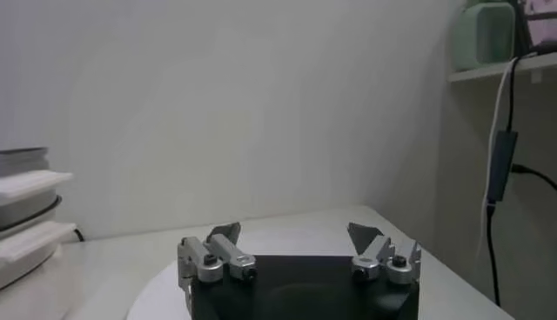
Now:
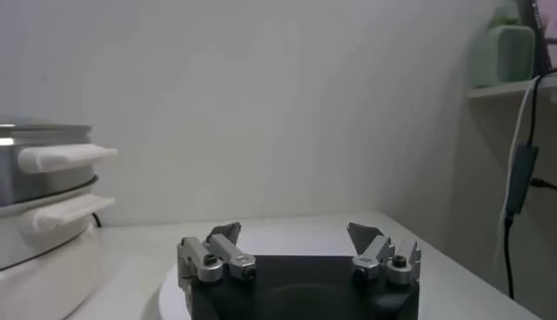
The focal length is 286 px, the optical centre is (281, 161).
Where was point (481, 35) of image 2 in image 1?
[460, 15]
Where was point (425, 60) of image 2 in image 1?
[402, 45]
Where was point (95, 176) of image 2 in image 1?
[58, 199]
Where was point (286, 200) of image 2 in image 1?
[269, 199]
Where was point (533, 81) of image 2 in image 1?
[510, 63]
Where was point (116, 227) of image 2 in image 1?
[96, 239]
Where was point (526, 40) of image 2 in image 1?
[506, 17]
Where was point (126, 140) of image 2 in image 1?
[99, 151]
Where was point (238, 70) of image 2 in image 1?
[207, 71]
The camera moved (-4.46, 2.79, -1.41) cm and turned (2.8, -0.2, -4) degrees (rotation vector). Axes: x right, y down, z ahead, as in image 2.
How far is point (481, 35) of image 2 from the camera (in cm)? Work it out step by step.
Same point in image 1: (460, 15)
Lens distortion: small
Without the rotation = (460, 15) rotated by (-2.8, 0.2, 4) degrees = (466, 44)
Parallax in x = 466 - 481 = -15 px
Pixels from centre = 466 - 281 = 185 px
Depth = (focal length * move right - pixels from centre * move ahead) / parallax = (286 * (-4.46) - 185 * (-1.41)) / (-15) = (-1275.56 - (-260.85)) / (-15) = -1014.71 / (-15) = 67.6 cm
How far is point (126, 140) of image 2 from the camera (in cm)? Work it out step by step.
Same point in image 1: (99, 151)
Lens distortion: small
Without the rotation = (99, 151) rotated by (-2.8, 0.2, 4) degrees = (101, 152)
Parallax in x = 101 - 126 = -25 px
Pixels from centre = 101 - 281 = -180 px
Depth = (focal length * move right - pixels from centre * move ahead) / parallax = (286 * (-4.46) - (-180) * (-1.41)) / (-25) = (-1275.56 - 253.8) / (-25) = -1529.36 / (-25) = 61.2 cm
